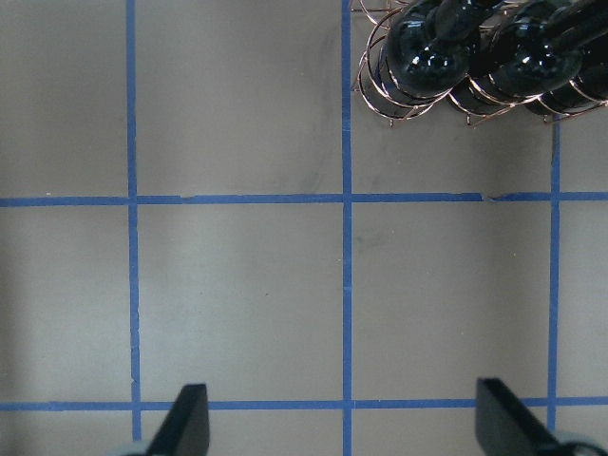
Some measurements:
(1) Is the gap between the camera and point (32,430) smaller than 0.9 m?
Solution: yes
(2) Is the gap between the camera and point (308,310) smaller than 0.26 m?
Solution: no
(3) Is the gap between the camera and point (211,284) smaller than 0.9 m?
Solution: yes
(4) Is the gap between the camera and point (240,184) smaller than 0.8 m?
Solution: yes
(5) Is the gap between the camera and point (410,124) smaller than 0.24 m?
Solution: no
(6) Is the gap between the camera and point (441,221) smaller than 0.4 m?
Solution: no
